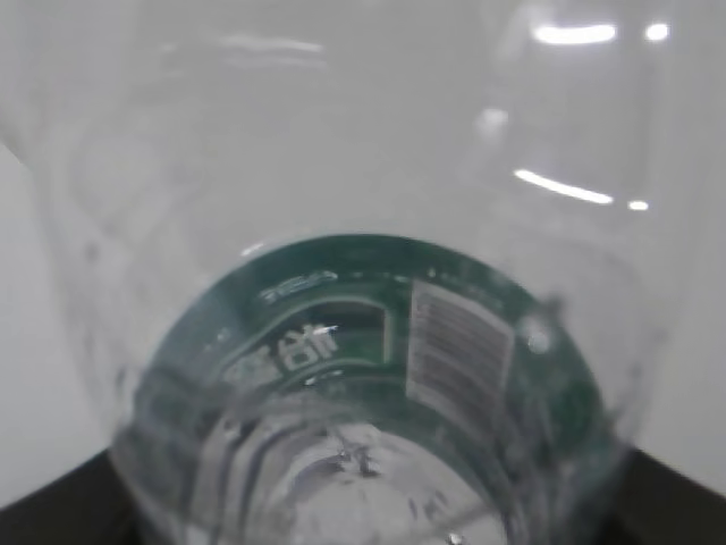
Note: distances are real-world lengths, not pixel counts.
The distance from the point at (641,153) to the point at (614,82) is 0.052 metres.
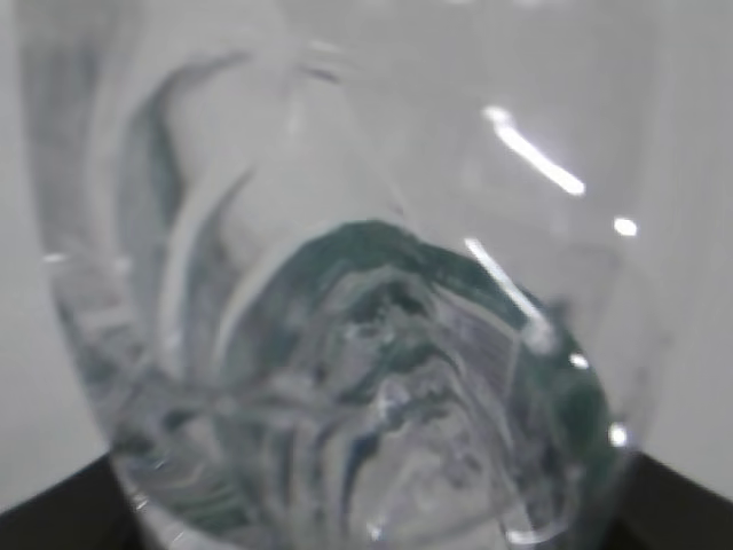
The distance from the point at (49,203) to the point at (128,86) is 0.076 metres.
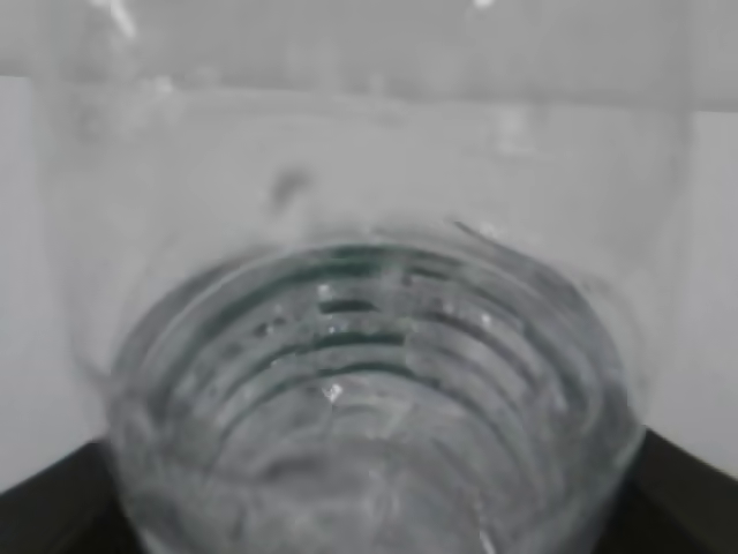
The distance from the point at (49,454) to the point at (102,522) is 0.108 metres.
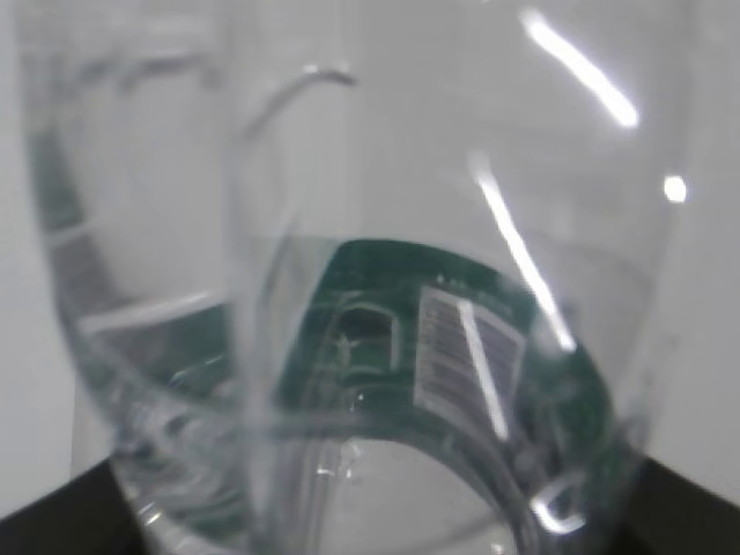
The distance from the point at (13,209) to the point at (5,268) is 0.035 metres.
